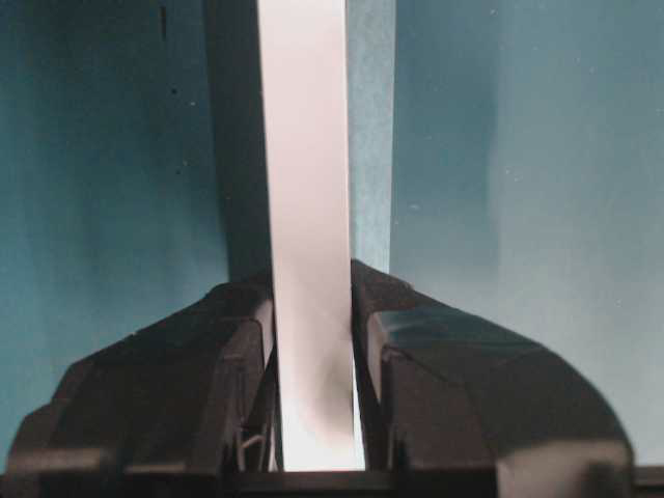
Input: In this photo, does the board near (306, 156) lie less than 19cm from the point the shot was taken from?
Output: Yes
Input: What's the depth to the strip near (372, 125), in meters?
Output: 0.15m
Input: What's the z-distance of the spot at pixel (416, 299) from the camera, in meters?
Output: 0.11m
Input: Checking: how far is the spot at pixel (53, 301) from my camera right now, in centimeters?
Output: 16cm
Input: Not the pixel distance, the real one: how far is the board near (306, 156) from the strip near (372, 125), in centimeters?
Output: 3cm
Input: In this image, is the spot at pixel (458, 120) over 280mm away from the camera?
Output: No
